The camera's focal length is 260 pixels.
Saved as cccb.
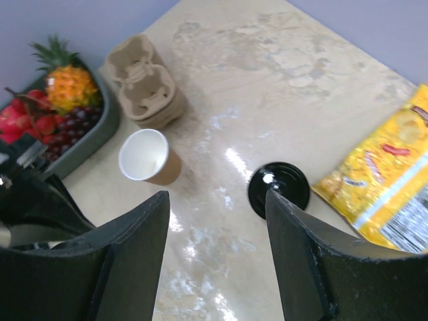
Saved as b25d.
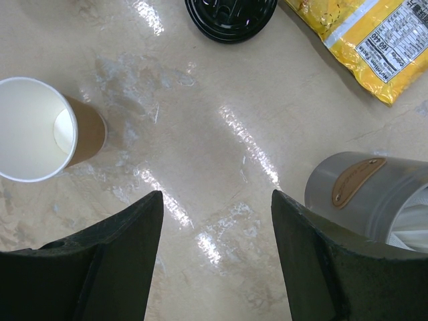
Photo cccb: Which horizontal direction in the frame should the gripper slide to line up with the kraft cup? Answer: Left
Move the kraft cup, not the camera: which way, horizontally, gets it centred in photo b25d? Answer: Right
